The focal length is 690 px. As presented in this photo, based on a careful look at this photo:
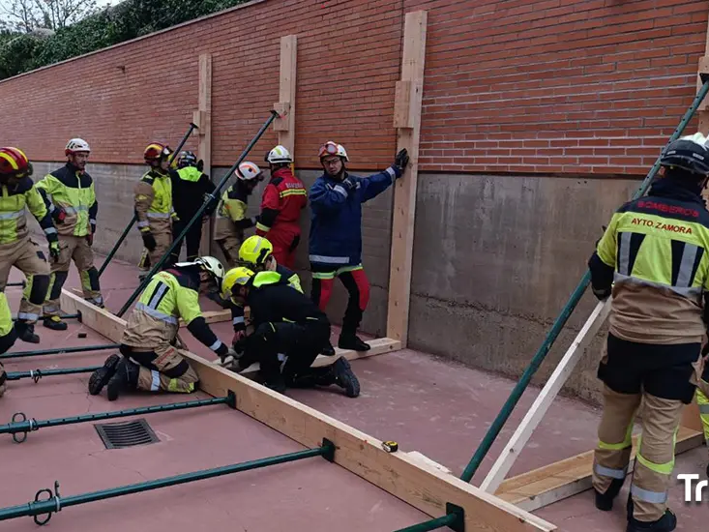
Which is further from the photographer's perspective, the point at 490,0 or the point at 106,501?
the point at 490,0

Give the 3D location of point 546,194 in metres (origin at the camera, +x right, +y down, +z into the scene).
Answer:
(1.70, -0.63, 6.05)

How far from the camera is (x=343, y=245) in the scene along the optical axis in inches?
283

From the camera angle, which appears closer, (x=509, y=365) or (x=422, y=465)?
(x=422, y=465)

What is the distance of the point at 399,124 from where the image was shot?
7197mm

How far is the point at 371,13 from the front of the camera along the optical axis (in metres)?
7.83

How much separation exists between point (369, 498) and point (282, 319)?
2.08 meters

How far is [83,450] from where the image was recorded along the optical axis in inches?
185

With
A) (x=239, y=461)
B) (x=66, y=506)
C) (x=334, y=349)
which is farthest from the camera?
(x=334, y=349)

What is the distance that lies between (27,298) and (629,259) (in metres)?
6.40

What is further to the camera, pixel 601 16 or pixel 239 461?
pixel 601 16

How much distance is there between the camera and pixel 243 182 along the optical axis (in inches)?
363

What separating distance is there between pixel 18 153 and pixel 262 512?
5097mm

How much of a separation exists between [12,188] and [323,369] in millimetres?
3918

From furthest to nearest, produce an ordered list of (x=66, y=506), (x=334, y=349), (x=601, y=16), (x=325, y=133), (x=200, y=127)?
1. (x=200, y=127)
2. (x=325, y=133)
3. (x=334, y=349)
4. (x=601, y=16)
5. (x=66, y=506)

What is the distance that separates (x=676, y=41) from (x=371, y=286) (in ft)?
13.6

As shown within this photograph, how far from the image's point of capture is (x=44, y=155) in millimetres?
17474

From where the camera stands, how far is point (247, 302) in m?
5.81

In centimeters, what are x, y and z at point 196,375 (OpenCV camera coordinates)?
(-136, 95, 602)

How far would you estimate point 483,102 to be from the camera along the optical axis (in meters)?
6.60

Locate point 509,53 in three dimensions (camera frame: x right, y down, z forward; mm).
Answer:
(1425, -1953, 6328)

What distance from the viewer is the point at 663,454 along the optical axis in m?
3.56

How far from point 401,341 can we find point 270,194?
2333 mm
